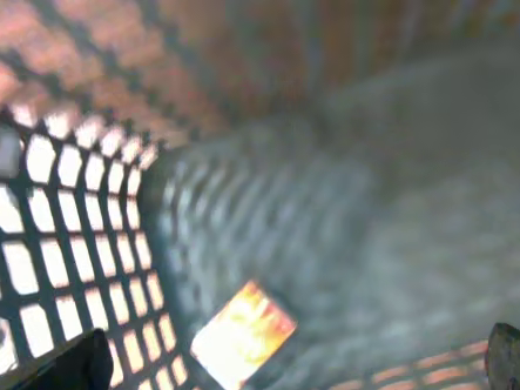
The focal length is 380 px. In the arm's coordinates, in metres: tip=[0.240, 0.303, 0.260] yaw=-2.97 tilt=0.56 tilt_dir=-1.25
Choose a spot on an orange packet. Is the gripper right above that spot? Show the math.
Orange packet: at (242, 335)
Where the gripper would land: (325, 278)
Offset right in the picture ≈ -0.064 m
Offset up in the picture ≈ -0.044 m
Picture right, in the arm's axes = (cos(yaw), sin(yaw)) = (cos(-2.97), sin(-2.97)) = (-0.985, -0.171)
Picture up, in the arm's axes = (-sin(yaw), cos(yaw)) = (0.171, -0.985)
Move = offset right × picture right + offset up × picture up = -0.064 × (-0.985, -0.171) + (-0.044) × (0.171, -0.985) = (0.056, 0.054) m
Target = tip + move = (0.240, 0.303) + (0.056, 0.054) = (0.296, 0.357) m
Distance to move = √(0.056² + 0.054²) = 0.078 m
Lined up (within 0.02 m)? 0.078 ≥ 0.02, so no
